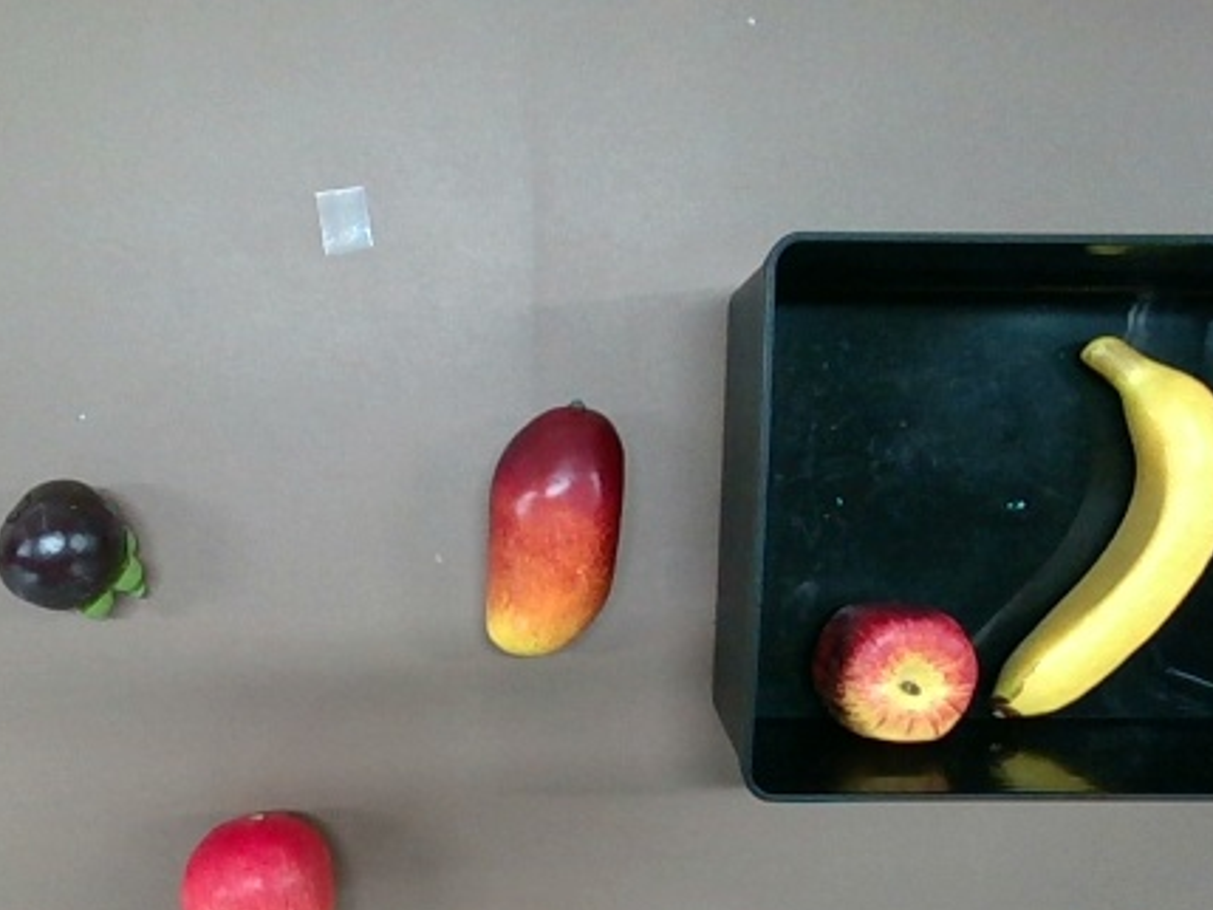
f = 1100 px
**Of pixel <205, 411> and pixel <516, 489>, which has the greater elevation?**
pixel <516, 489>

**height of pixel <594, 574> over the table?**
1.9 inches

